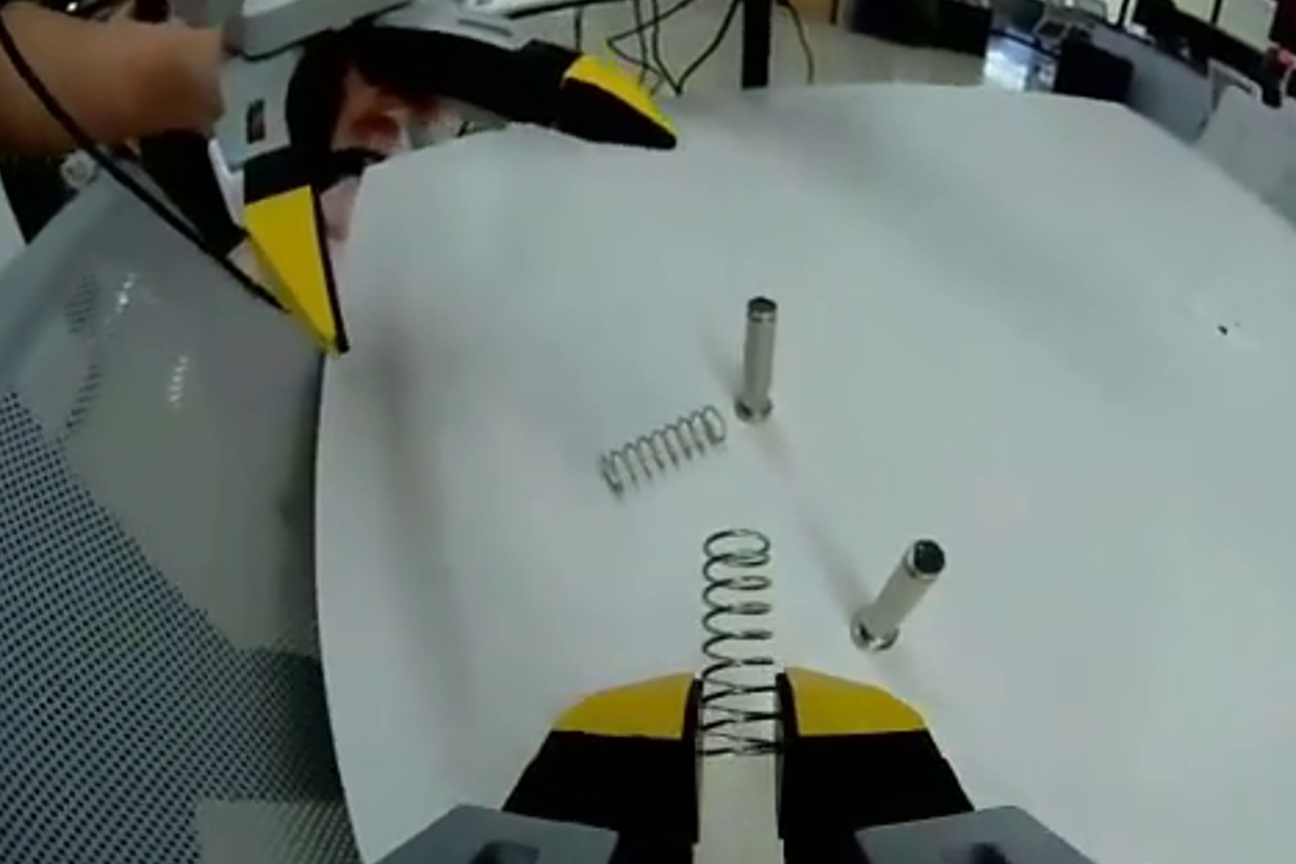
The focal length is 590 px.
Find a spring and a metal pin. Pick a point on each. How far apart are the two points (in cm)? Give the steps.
Spring: at (699, 433), depth ≈ 25.1 cm
Metal pin: at (876, 624), depth ≈ 18.1 cm
Offset across the image ≈ 8.7 cm
Depth offset = 25.1 - 18.1 = 7.0 cm
Straight-line distance = √(offset across the image² + depth offset²) = √(8.7² + 7.0²) = 11.2 cm
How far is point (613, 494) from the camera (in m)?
0.23
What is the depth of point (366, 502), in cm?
21.9
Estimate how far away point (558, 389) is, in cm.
26.6
